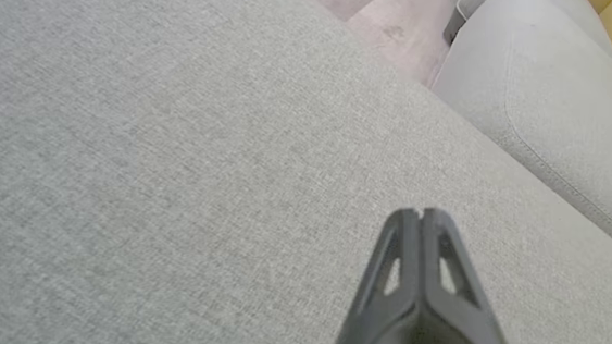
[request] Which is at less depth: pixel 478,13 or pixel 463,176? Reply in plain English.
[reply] Closer: pixel 463,176
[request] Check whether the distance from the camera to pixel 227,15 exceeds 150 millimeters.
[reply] Yes
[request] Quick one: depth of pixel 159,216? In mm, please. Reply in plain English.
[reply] Looks like 200 millimeters.
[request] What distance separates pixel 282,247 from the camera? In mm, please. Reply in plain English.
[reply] Around 216 millimeters.
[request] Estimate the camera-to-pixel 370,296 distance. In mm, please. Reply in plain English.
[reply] I'd estimate 82 millimeters.
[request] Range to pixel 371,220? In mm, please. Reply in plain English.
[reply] I'd estimate 253 millimeters.
